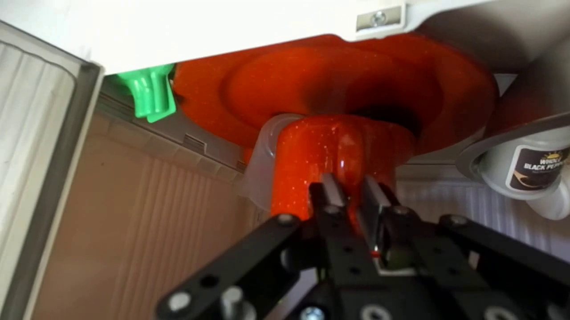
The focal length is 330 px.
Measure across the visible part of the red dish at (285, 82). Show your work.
Actual size ≈ 23.2 cm
Edge pixels: (173, 86), (495, 96)
Size in the image = √((495 − 173)² + (96 − 86)²) = 322 px
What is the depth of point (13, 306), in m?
0.185
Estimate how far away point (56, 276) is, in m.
0.243
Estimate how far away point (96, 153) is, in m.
0.270
